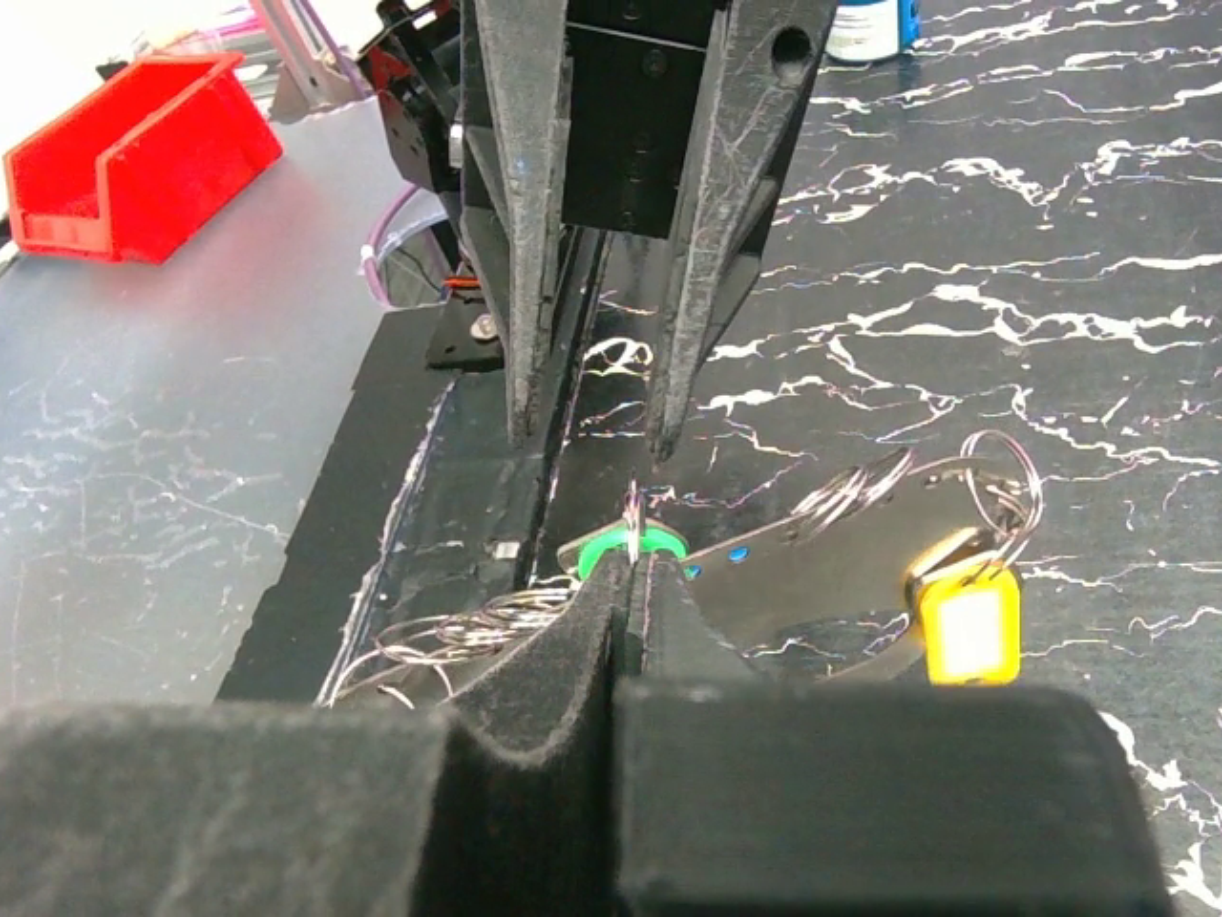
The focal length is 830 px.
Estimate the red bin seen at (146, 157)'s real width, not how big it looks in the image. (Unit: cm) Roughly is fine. Roughly 20 cm.
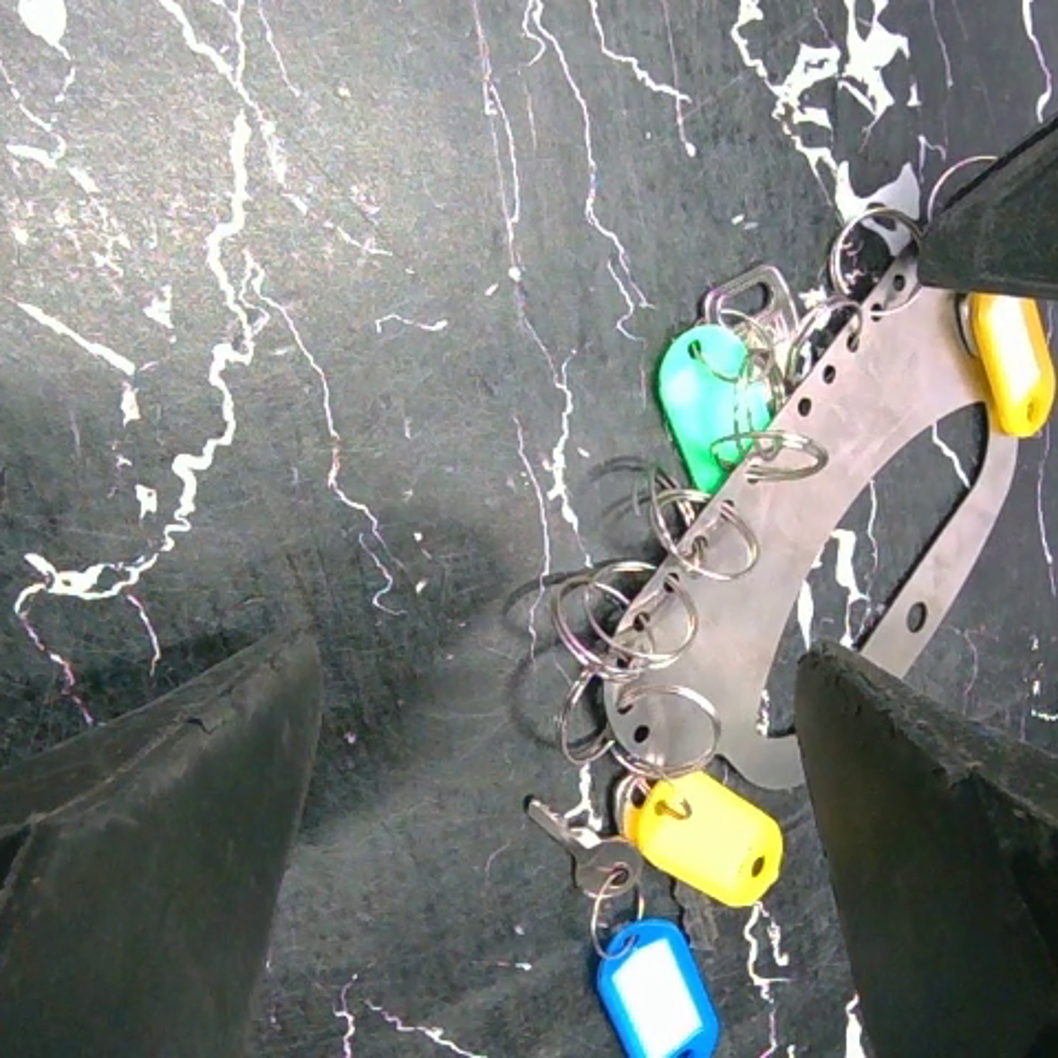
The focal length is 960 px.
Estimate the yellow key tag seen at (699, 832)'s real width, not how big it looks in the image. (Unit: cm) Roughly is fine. Roughly 2 cm.
